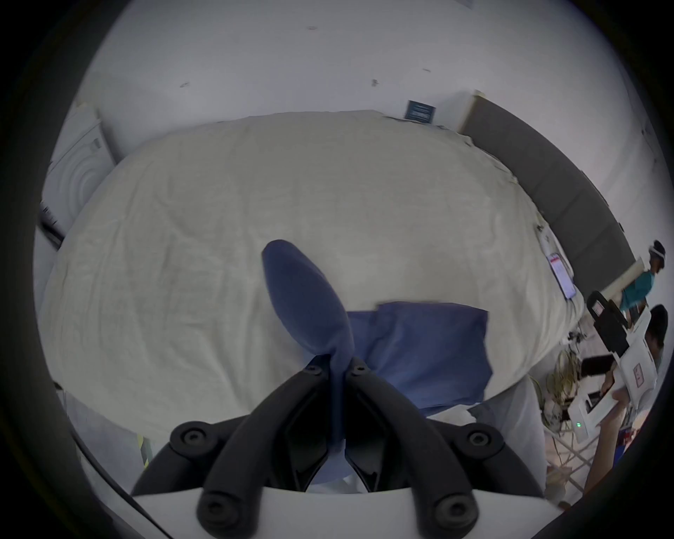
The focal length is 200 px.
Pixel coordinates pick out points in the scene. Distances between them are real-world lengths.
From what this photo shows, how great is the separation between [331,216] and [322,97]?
2.844ft

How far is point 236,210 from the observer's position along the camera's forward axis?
360mm

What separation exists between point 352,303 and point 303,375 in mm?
215

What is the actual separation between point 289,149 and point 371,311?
499mm

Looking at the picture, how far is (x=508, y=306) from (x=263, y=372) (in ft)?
1.596

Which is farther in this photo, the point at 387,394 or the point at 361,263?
the point at 361,263

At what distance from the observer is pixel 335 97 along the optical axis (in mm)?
767

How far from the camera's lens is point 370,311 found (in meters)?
0.294

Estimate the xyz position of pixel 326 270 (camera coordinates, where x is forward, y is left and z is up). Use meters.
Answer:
(0.319, 0.017, -0.001)

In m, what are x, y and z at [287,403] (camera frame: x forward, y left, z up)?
(0.063, 0.019, -0.051)

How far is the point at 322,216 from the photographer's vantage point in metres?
0.374

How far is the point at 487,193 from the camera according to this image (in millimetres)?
505

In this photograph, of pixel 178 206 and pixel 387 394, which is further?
pixel 178 206

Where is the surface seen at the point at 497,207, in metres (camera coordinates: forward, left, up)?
(0.477, -0.508, 0.198)

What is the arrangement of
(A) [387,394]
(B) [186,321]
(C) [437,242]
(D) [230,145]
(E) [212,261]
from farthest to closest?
(D) [230,145] → (C) [437,242] → (E) [212,261] → (B) [186,321] → (A) [387,394]

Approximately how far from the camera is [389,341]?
258 mm

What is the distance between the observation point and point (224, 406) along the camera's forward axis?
0.196 m

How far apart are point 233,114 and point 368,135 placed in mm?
743

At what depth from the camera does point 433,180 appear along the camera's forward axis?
493 mm

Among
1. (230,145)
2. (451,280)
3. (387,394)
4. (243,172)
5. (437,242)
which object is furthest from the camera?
(230,145)

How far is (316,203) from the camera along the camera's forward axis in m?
0.390

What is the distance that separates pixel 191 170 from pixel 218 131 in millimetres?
343

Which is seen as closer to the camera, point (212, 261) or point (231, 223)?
point (212, 261)
